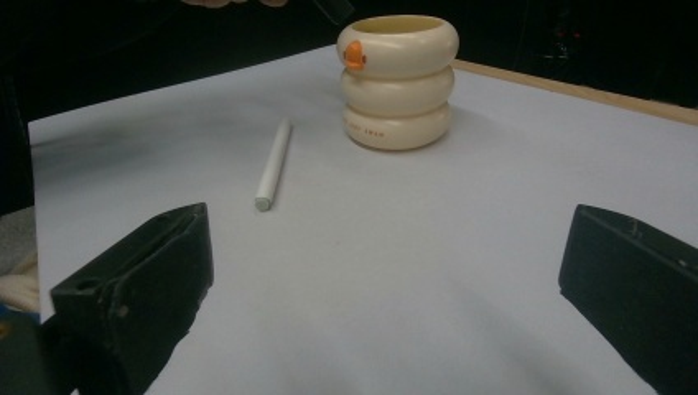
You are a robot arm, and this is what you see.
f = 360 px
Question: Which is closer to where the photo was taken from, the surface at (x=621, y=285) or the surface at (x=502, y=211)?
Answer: The surface at (x=621, y=285)

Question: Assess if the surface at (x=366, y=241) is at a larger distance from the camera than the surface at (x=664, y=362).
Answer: Yes

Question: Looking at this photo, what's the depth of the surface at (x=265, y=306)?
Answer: 198 millimetres

